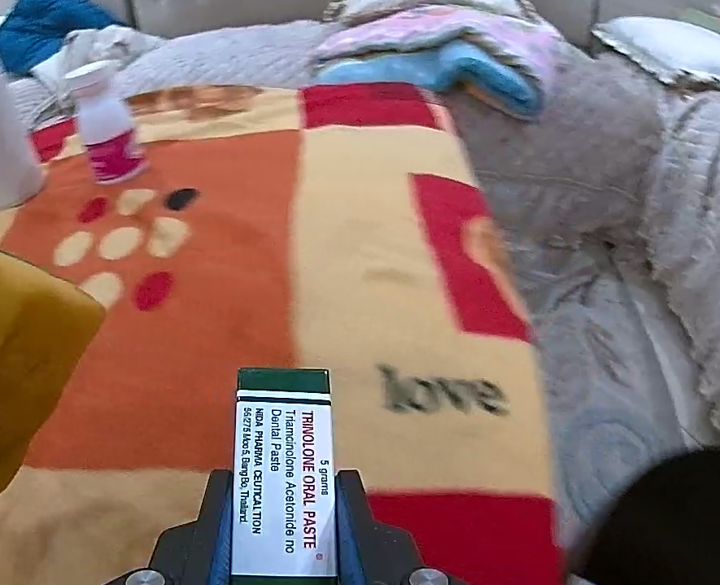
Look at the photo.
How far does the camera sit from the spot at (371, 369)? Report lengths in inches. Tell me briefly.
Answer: 8.9 inches or so.
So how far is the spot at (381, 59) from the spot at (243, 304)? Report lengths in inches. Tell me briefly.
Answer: About 31.4 inches, straight-line.
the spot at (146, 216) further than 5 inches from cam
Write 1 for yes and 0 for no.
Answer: 1
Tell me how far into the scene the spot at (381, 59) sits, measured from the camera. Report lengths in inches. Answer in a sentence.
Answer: The depth is 35.5 inches.
